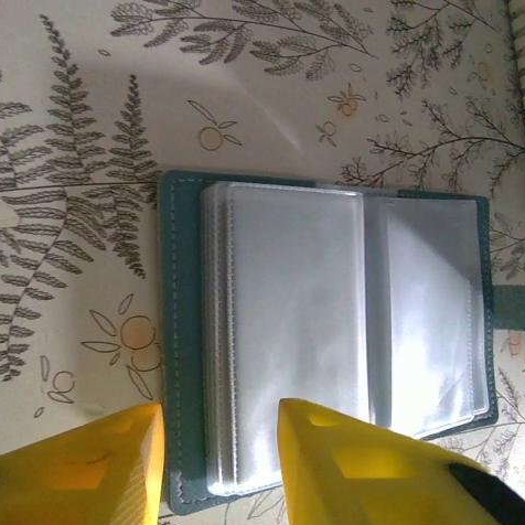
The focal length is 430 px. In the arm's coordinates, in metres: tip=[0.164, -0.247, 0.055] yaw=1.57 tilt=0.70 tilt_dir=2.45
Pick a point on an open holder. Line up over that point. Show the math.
Open holder: at (298, 320)
Going straight down, the gripper lands at: (160, 390)
Gap right in the image ≈ 0.043 m
Gap up in the image ≈ 0.019 m
Image right, in the arm's axes = (cos(yaw), sin(yaw)) = (cos(1.57), sin(1.57)) = (0.001, 1.000)
Image up, in the arm's axes = (-sin(yaw), cos(yaw)) = (-1.000, 0.001)
Move = gap right × image right + gap up × image up = 0.043 × (0.001, 1.000) + 0.019 × (-1.000, 0.001) = (-0.019, 0.043) m
Target = tip + move = (0.164, -0.247) + (-0.019, 0.043) = (0.145, -0.204) m
Distance to move = √((-0.019)² + 0.043²) = 0.047 m
Lined up before the move (within 0.02 m)? 0.047 ≥ 0.02, so no
